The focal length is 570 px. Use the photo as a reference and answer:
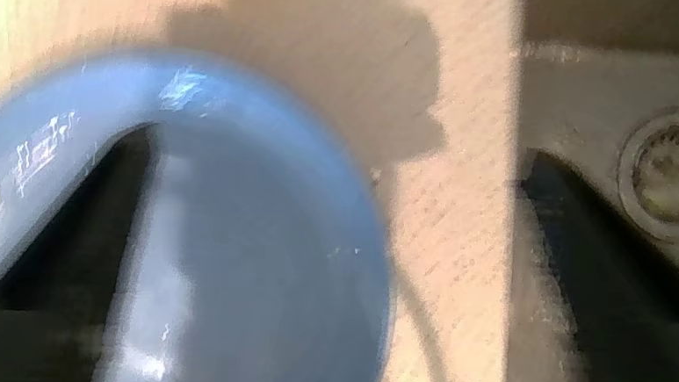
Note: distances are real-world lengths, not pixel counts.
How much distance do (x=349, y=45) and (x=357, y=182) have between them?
6.8 centimetres

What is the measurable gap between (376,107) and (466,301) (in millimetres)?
102

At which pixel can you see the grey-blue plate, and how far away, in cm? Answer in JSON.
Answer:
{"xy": [250, 247], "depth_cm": 26.0}

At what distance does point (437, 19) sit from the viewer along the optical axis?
11.08 inches

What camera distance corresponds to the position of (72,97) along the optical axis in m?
0.239

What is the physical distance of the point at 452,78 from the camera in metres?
0.282

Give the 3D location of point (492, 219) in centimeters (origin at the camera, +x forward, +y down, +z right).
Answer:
(28.4, 1.3, 7.3)

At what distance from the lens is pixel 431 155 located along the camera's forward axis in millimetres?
279

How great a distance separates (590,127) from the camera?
495 millimetres

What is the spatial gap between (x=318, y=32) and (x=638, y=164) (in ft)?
1.156

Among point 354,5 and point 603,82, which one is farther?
point 603,82

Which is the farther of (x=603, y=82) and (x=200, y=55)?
(x=603, y=82)

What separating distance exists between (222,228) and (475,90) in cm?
13.9

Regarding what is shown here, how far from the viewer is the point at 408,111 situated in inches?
10.93

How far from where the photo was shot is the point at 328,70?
271 millimetres

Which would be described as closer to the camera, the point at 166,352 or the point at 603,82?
the point at 166,352

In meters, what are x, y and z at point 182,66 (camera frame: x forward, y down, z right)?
(0.241, -0.055, -0.069)

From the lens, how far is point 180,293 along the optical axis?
0.253m
